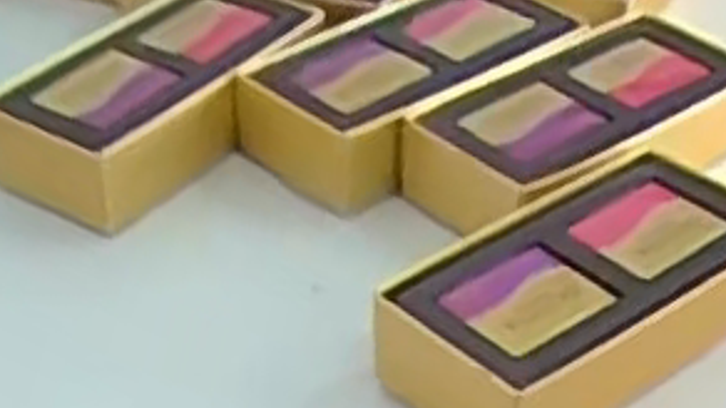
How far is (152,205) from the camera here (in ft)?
1.569

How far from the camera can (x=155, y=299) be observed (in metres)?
0.447

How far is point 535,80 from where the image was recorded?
19.46 inches

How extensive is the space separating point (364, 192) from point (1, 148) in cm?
11.8

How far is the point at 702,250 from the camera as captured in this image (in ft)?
1.402

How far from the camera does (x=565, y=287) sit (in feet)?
1.342

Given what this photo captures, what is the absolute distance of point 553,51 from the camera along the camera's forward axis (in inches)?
20.02

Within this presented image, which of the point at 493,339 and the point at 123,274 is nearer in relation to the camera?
the point at 493,339

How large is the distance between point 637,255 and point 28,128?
0.641 feet

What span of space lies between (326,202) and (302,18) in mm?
71

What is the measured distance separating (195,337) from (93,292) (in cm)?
3.9

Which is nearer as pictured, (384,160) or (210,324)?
(210,324)

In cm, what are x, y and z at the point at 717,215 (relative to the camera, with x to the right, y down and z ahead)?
(10.4, 0.3, 43.6)

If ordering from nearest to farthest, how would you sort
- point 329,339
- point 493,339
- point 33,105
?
point 493,339 < point 329,339 < point 33,105

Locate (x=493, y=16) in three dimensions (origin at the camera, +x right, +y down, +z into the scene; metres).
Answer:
(0.047, -0.067, 0.538)

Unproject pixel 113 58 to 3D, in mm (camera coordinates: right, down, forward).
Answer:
(-83, -48, 504)

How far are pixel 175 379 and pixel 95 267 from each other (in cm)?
6.1

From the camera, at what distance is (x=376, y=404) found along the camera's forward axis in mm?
415

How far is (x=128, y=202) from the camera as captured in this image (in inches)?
18.63

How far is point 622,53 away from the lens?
511 millimetres

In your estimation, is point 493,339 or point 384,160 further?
point 384,160

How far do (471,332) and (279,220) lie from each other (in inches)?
4.41

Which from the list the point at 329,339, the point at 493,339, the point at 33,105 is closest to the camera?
the point at 493,339
